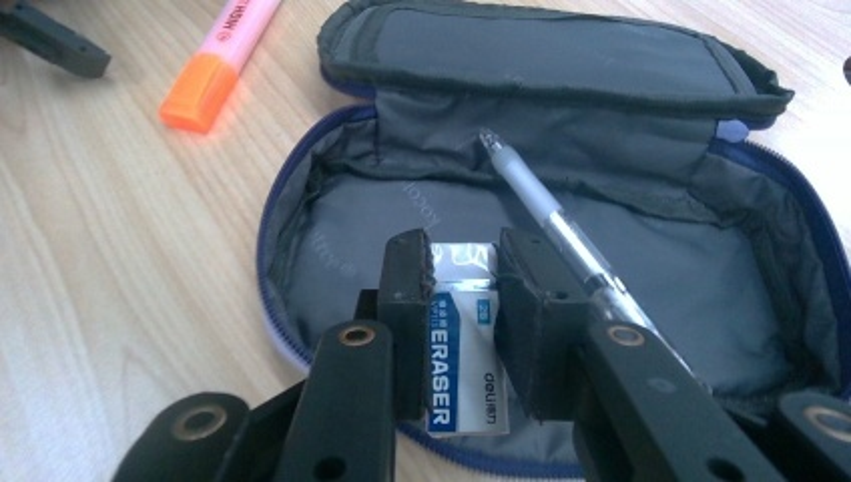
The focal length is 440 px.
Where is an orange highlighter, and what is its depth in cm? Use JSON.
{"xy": [189, 107], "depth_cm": 21.4}
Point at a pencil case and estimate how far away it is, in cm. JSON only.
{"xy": [627, 103], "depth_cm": 18.8}
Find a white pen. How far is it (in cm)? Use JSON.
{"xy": [615, 306], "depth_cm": 16.2}
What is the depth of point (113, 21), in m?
0.26
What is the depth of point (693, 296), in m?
0.18
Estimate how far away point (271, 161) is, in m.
0.22
